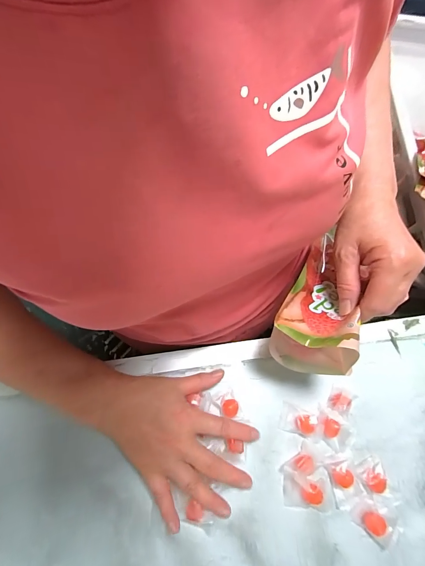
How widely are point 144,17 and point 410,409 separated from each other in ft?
1.515

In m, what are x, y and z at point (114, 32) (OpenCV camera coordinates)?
(-0.041, -0.106, 0.126)

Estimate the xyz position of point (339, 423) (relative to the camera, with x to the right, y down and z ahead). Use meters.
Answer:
(0.150, 0.166, 0.354)

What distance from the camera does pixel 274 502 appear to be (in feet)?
1.118

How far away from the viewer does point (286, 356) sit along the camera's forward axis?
1.076ft

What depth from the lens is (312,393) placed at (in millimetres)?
378

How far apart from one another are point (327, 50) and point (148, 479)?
0.392 meters

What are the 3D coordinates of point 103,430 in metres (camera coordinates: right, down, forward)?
(-0.113, 0.153, 0.311)

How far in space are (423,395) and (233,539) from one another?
0.944 feet

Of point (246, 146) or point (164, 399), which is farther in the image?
point (164, 399)

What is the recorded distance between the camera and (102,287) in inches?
8.62

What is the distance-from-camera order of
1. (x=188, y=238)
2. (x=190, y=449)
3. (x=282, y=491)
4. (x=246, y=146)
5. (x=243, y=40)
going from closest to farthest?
(x=243, y=40) → (x=246, y=146) → (x=188, y=238) → (x=190, y=449) → (x=282, y=491)

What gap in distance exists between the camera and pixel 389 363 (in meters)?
0.397

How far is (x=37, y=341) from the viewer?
31.9 cm

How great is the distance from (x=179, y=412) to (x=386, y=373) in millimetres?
274

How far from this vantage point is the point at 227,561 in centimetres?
32.0

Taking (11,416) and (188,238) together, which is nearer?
(188,238)

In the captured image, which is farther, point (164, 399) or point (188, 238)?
point (164, 399)

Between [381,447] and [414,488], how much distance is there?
2.04 inches

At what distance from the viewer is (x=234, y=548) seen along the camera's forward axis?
32.4 cm

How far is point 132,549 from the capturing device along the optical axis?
32.1cm

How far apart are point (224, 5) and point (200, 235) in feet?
0.392

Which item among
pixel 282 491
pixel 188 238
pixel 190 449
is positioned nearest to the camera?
pixel 188 238
